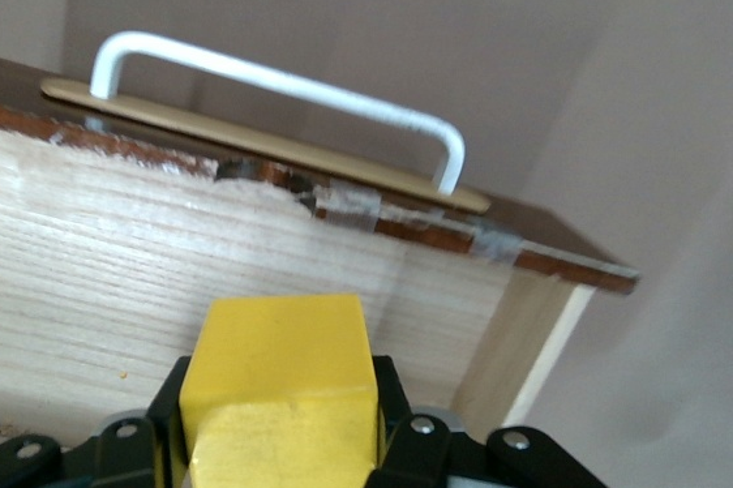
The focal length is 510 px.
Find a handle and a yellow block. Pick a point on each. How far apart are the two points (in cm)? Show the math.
Handle: pixel (123, 43), depth ≈ 20.6 cm
Yellow block: pixel (279, 389), depth ≈ 13.0 cm
Offset across the image ≈ 13.2 cm
Depth offset = 20.6 − 13.0 = 7.6 cm
Distance = √(offset across the image² + depth offset²) = √(13.2² + 7.6²) = 15.2 cm
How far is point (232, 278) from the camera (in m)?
0.28
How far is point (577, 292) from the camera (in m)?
0.23
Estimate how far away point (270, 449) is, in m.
0.13
